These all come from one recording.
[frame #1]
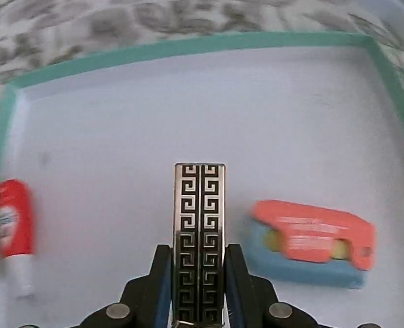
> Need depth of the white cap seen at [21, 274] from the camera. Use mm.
152
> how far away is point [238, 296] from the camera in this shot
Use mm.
86
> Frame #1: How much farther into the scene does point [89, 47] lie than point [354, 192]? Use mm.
74
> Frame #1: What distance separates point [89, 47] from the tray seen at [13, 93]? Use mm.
83
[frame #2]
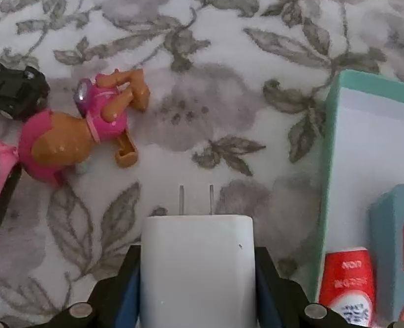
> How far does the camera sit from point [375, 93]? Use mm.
144
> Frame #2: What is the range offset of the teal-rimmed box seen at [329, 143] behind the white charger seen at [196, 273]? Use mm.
34
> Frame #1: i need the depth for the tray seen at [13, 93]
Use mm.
207
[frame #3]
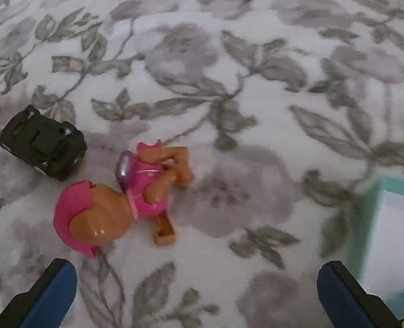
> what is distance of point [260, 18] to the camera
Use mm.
242
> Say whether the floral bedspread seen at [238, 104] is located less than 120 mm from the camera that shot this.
no
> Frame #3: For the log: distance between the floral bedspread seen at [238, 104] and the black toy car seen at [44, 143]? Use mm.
128
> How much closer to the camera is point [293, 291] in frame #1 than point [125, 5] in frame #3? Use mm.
116
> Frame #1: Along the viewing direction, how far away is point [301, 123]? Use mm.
201
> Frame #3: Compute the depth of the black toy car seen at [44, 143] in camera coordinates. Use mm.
169
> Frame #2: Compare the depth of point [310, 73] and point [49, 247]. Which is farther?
point [310, 73]
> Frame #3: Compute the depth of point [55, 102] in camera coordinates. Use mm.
217
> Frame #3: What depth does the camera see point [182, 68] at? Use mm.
219
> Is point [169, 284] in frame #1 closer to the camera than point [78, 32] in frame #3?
yes
